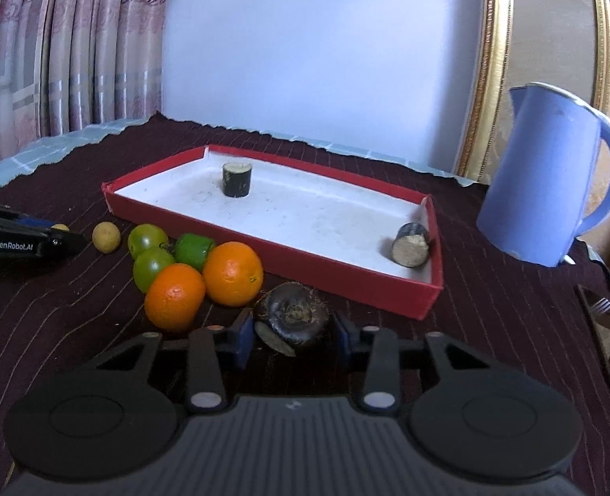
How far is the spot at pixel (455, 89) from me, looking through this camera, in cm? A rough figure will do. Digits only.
69
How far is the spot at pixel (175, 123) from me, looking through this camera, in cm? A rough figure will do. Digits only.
70
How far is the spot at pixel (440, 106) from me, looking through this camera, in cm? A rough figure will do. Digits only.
73
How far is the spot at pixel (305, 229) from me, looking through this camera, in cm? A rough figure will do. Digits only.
30
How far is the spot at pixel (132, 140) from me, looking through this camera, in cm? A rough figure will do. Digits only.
54
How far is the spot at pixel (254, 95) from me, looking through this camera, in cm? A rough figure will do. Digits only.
96
